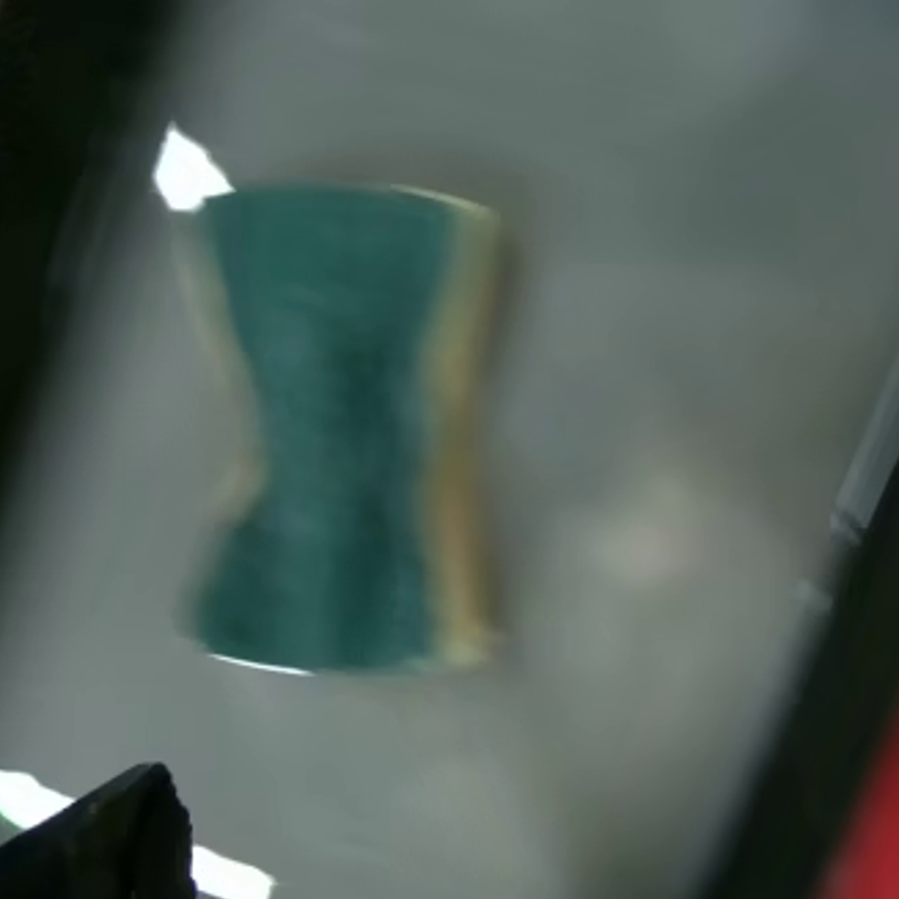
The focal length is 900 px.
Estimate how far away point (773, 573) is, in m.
0.189
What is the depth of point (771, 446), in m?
0.187
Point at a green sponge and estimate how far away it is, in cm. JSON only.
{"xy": [350, 270], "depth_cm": 16.7}
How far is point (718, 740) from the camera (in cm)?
19.2
